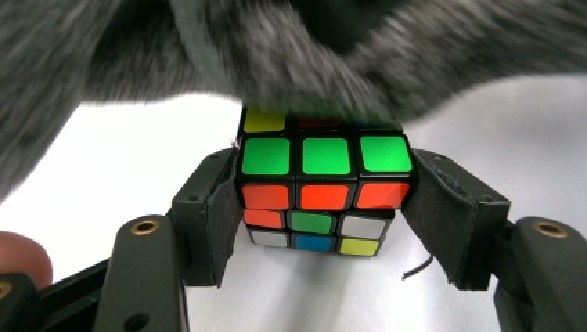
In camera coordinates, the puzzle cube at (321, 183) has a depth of 0.09 meters.
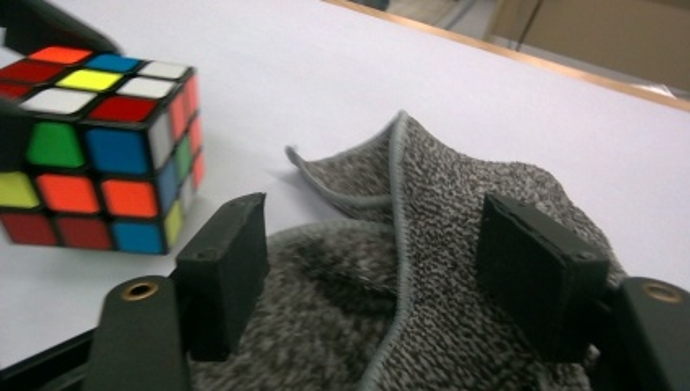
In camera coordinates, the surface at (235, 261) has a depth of 0.07 meters.
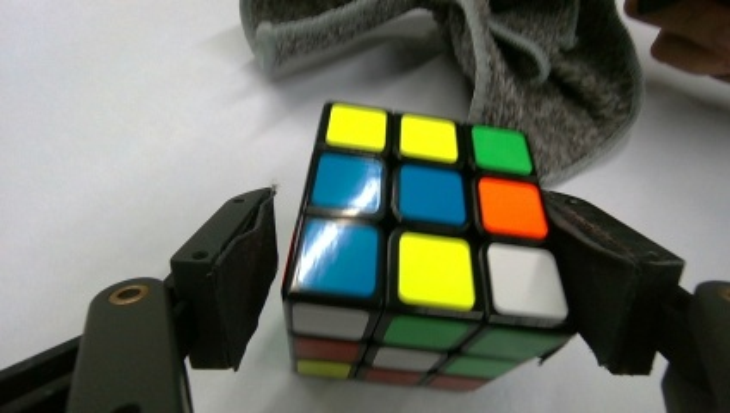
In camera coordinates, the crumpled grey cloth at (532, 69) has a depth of 0.17 meters.
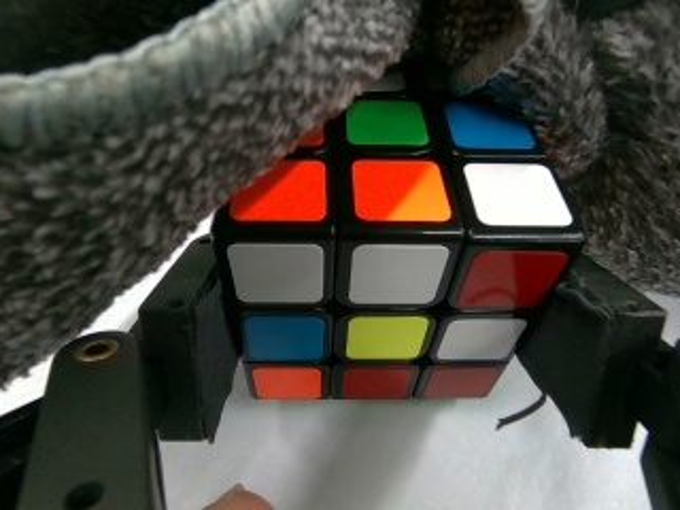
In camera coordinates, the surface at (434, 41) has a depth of 0.08 meters.
